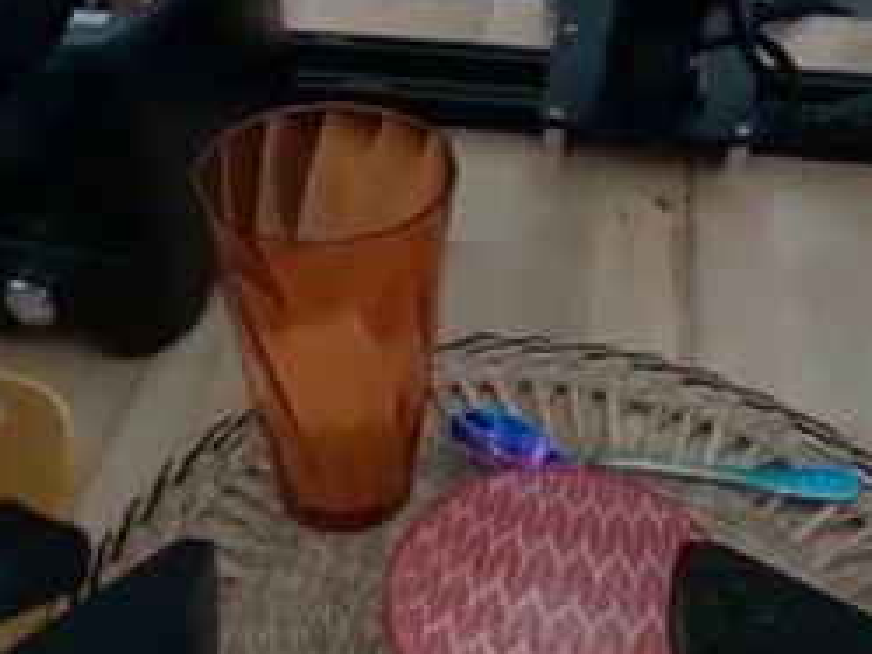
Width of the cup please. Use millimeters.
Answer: approximately 73 mm
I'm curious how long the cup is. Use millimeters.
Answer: approximately 169 mm
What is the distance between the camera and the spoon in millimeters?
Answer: approximately 493 mm
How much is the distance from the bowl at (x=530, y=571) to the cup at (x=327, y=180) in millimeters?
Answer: approximately 166 mm
